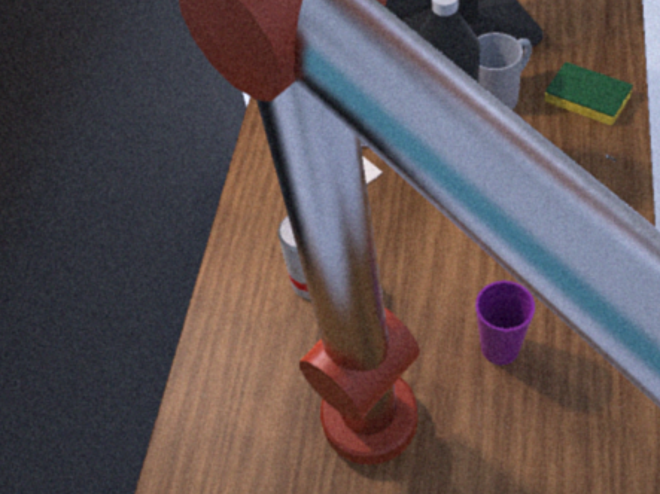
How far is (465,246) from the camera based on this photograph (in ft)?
3.883

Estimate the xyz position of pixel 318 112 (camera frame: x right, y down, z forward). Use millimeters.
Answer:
(-8, -90, 576)

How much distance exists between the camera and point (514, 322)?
1066 millimetres

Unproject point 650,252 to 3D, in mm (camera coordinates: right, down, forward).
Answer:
(158, 3, 420)

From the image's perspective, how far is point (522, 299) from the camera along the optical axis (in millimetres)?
1025

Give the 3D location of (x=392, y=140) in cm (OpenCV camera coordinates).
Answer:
(3.5, -5.9, 47.6)

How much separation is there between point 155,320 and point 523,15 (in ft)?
2.752

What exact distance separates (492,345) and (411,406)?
0.123 metres

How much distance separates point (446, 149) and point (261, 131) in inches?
36.18

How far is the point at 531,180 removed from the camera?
439 mm

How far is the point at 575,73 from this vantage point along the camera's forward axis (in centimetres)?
131.6

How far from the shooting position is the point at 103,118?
131.4 cm

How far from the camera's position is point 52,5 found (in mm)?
1148

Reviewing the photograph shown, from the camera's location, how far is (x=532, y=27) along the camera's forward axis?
4.610 feet

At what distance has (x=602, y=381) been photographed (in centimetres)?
104.5
